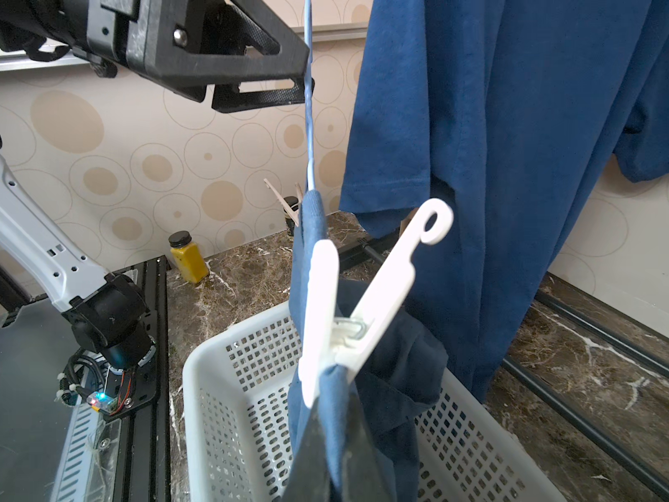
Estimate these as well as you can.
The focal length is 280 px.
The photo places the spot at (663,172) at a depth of 15 in.
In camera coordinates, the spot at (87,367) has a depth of 18 in.
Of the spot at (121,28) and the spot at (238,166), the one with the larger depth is the spot at (238,166).
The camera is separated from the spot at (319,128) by 31 in.
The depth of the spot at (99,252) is 26 in.
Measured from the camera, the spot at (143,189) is 26 in away.
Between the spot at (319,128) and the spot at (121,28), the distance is 27 in.
